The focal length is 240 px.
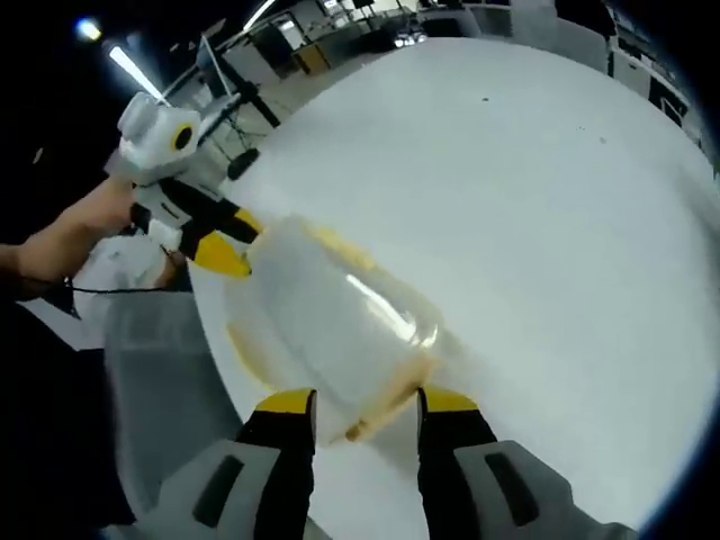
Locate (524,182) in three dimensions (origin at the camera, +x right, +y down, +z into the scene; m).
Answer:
(0.177, -0.104, 0.204)

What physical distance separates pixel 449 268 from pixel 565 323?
0.390ft

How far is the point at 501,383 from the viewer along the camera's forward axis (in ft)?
0.49

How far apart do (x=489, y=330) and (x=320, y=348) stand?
149 millimetres

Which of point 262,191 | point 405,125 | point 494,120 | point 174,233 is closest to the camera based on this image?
point 174,233

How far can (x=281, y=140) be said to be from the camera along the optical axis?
1.565 ft

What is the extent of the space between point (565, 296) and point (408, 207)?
0.600ft

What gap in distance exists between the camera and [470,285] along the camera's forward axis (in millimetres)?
191

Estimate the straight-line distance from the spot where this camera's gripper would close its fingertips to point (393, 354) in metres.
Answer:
0.06

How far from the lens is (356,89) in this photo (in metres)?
0.47

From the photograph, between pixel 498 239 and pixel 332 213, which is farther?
pixel 332 213

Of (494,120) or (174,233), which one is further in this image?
(494,120)

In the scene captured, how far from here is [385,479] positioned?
14.8cm

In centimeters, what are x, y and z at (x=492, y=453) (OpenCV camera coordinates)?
(3.8, 5.3, 4.9)

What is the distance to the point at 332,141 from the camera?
1.228ft

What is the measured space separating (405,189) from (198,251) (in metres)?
0.22

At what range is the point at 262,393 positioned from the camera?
228 mm

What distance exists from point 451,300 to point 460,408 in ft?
0.40

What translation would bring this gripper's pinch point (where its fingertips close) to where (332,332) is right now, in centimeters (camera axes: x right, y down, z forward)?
(-4.0, -0.6, 8.3)

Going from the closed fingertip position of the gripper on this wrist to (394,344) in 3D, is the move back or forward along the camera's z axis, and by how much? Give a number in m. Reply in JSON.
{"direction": "forward", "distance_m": 0.060}

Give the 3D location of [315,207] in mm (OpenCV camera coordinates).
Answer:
(-65, -94, 308)

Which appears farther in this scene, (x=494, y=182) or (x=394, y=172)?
(x=394, y=172)

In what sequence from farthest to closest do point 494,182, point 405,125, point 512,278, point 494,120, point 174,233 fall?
point 405,125, point 494,120, point 494,182, point 512,278, point 174,233

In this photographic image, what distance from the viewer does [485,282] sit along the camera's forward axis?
18.6cm

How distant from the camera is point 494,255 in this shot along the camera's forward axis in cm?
19.2

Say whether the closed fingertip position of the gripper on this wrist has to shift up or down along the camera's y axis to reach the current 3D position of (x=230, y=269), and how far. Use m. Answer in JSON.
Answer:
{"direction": "up", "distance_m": 0.062}

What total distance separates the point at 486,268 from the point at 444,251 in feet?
0.14
